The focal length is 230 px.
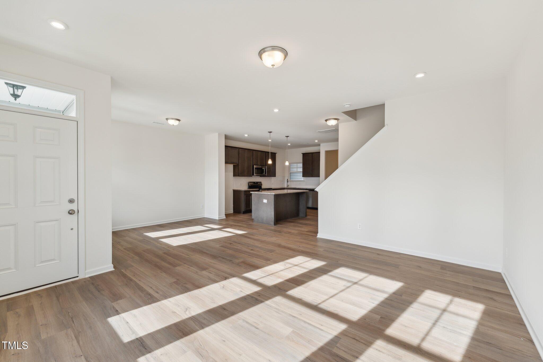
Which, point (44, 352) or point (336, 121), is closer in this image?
point (44, 352)

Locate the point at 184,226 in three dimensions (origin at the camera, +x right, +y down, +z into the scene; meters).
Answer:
(-2.40, 1.25, 6.29)

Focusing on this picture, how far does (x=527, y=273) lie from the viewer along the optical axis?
212 centimetres

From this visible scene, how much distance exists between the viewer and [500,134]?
127 inches

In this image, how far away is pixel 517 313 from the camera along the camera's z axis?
87.7 inches

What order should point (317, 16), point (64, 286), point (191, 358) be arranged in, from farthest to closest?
1. point (64, 286)
2. point (317, 16)
3. point (191, 358)

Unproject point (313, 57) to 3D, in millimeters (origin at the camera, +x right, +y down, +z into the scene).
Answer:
(503, -1477, 2732)

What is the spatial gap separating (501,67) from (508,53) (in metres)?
0.39

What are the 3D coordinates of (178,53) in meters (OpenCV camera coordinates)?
(-1.08, -1.48, 2.66)

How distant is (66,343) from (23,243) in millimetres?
1572

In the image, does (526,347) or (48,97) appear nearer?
(526,347)

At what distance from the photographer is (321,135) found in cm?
761

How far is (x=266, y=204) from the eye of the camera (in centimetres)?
675

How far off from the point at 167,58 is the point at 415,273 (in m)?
4.29

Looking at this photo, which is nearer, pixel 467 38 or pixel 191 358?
pixel 191 358

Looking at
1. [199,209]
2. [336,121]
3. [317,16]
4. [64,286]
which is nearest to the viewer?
[317,16]

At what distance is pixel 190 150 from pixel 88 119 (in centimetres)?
428

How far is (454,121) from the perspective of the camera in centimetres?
355

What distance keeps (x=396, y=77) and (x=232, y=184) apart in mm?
6696

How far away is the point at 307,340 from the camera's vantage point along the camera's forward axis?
1.87m

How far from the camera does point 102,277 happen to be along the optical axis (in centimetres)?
305

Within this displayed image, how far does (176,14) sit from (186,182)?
5.79 m

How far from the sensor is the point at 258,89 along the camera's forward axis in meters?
3.71
